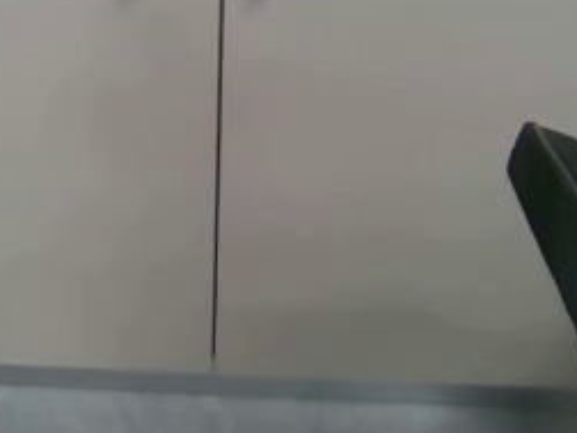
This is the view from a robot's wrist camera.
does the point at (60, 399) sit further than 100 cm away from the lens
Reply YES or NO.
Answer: NO
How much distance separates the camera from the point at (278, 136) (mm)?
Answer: Roughly 549 mm.
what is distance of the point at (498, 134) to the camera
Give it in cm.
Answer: Close to 56 cm.
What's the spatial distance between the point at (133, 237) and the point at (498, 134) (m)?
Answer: It comes to 0.29 m.
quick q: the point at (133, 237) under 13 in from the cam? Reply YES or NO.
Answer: NO
